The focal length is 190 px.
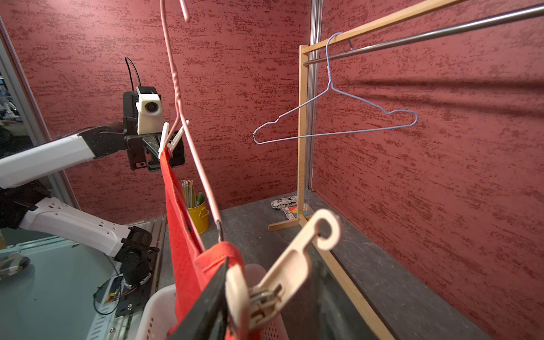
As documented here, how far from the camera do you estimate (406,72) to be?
0.518 m

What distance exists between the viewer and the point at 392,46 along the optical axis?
30.2 centimetres

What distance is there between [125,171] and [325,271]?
80.4 cm

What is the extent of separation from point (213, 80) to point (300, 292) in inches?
29.43

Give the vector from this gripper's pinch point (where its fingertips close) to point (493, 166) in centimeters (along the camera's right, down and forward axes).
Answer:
(46.1, -5.1, 29.4)

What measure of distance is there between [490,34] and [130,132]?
0.750m

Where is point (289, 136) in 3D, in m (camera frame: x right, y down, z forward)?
(0.104, -0.142, 0.962)

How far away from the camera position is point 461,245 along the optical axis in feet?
1.516

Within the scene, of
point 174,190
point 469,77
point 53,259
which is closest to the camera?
point 174,190

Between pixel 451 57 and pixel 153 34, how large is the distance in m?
0.851

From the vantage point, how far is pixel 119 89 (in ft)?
2.161

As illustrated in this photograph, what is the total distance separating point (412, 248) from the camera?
580 millimetres

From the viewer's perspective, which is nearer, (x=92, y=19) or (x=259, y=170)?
(x=92, y=19)

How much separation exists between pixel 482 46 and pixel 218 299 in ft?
1.987

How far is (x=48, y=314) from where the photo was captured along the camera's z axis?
49.1cm

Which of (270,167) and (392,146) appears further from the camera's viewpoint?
(270,167)

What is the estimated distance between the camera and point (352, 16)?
2.148ft

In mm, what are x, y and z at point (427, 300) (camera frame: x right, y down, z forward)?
(420, 331, 503)

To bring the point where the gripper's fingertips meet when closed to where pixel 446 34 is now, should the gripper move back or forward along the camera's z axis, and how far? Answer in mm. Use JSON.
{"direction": "forward", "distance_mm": 139}

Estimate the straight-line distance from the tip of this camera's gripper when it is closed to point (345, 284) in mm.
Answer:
543

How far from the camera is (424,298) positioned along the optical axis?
0.508 metres

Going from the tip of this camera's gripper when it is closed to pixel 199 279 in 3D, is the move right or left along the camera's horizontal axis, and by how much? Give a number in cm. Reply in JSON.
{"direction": "left", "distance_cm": 4.5}

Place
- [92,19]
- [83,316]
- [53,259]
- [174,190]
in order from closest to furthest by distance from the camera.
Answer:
[174,190], [83,316], [92,19], [53,259]

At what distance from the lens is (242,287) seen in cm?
7.6

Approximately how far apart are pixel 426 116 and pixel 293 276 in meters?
0.593

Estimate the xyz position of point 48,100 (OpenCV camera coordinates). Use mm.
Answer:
(-699, -195, 605)

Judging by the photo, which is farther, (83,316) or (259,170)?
(259,170)
